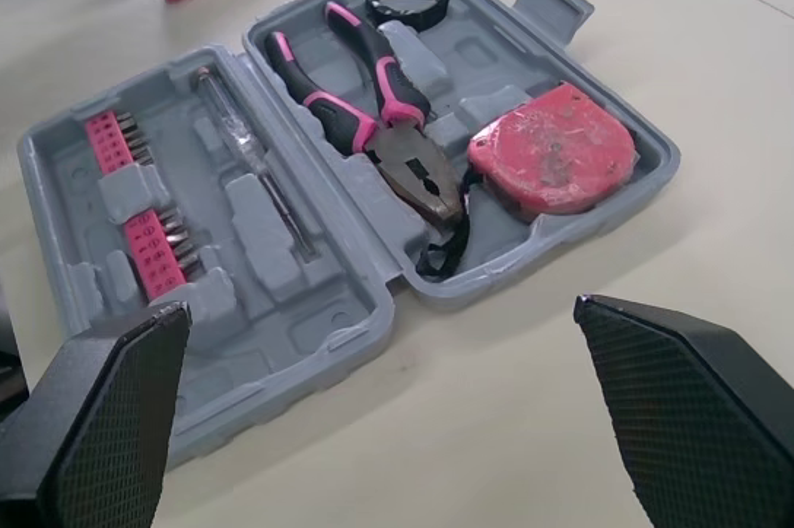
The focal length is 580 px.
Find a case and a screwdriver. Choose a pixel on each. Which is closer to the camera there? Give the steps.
Case: pixel (286, 325), depth ~ 22.4 cm
Screwdriver: pixel (241, 137), depth ~ 27.6 cm
Compare the depths: 22.4 < 27.6
Answer: case
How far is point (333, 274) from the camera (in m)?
0.230
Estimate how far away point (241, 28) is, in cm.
34.9
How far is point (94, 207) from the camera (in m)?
0.275
